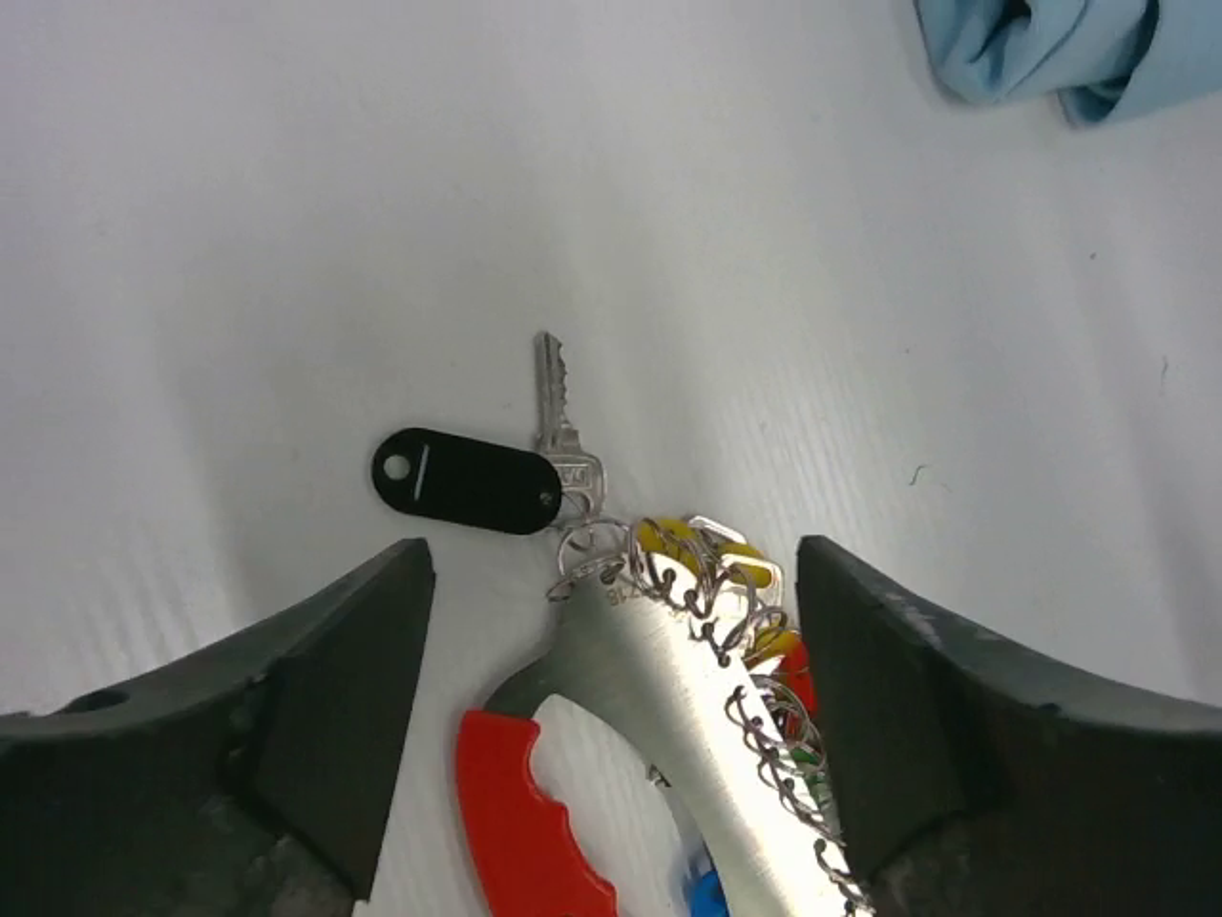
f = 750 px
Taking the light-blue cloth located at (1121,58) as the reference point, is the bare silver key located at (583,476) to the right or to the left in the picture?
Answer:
left
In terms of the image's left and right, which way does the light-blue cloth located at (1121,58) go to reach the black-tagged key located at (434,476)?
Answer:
left
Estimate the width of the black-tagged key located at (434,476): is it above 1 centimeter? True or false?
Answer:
true
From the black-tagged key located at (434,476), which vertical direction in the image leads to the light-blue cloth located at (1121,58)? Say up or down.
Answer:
up
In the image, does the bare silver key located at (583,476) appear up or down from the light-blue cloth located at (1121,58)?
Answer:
down
